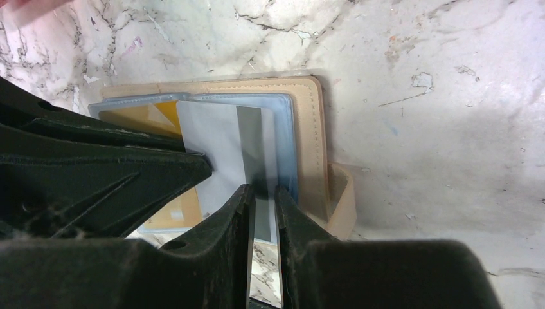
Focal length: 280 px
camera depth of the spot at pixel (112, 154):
0.128 m
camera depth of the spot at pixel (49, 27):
0.192 m
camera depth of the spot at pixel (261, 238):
0.168 m
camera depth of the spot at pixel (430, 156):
0.109 m
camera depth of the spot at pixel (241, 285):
0.098 m
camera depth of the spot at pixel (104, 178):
0.128 m
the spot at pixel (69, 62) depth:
0.200 m
